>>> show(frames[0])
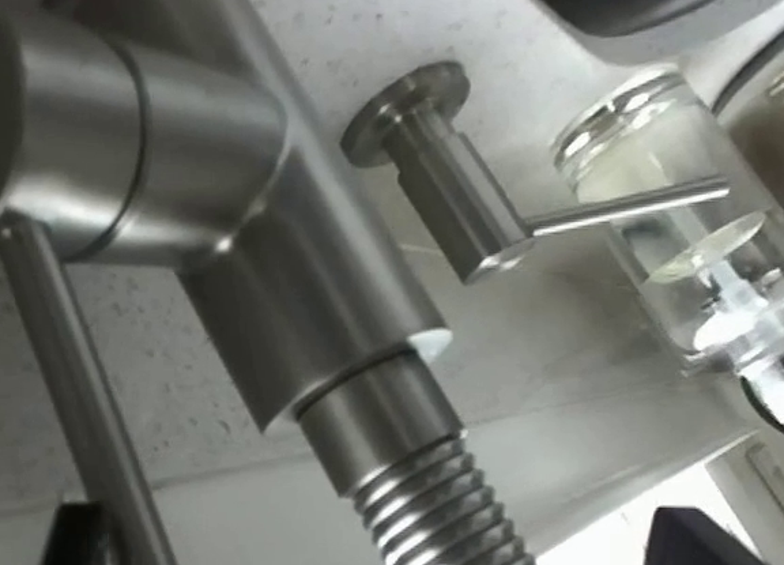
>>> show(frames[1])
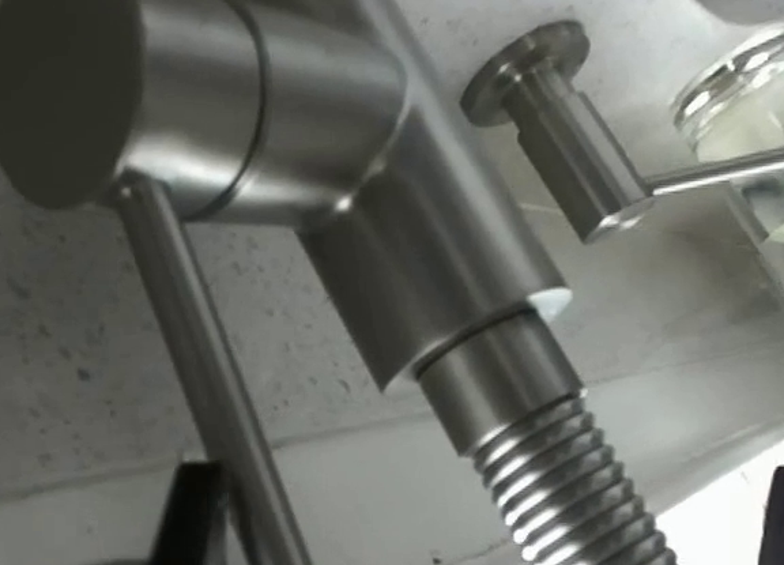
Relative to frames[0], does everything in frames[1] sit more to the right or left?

right

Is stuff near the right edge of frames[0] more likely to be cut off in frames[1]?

yes

